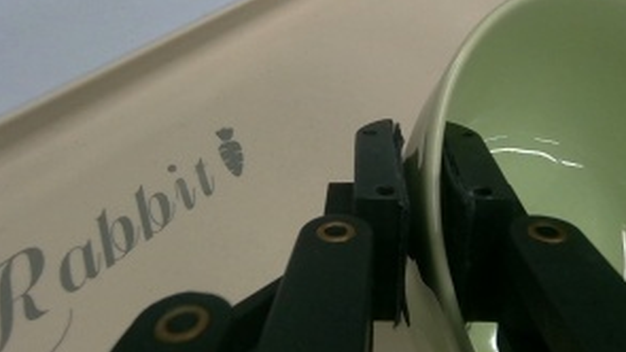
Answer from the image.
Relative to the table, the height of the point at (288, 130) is 0 mm.
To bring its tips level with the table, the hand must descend 71 mm.
